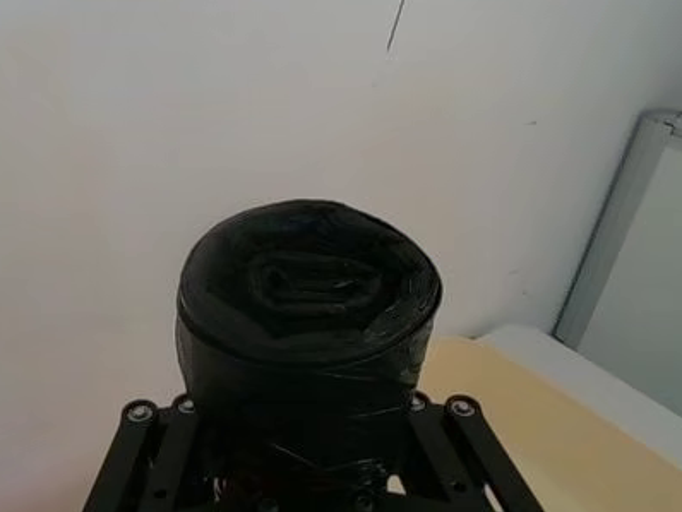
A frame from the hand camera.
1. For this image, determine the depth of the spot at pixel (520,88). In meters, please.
0.58
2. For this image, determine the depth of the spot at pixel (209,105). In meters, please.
0.37
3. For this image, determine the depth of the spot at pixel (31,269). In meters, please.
0.33
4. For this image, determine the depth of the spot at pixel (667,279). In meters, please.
0.80
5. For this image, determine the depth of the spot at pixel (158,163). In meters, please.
0.36
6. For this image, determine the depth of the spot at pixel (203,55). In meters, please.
0.35
